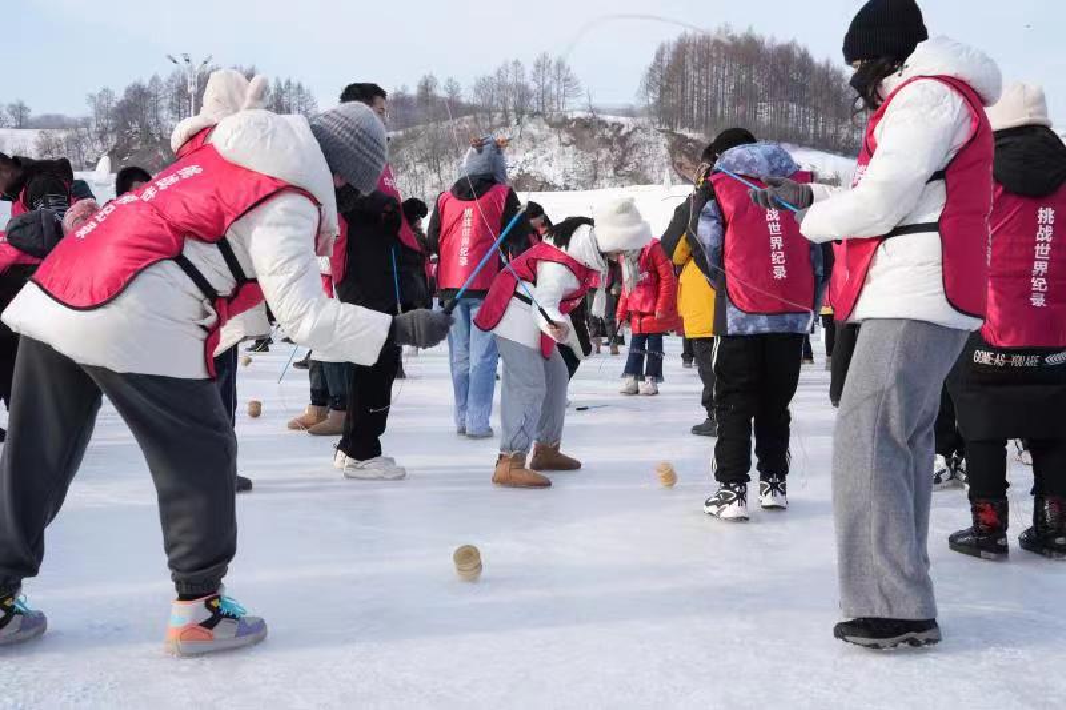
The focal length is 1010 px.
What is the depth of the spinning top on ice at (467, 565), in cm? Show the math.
Opposite edges: (467, 544), (467, 582)
Real span ~ 12.1 cm
Span in pixels = 582 - 544 = 38 px
Distance from the camera = focal length * real span / span in pixels = 1010 * 12.1 / 38 = 321.6 cm
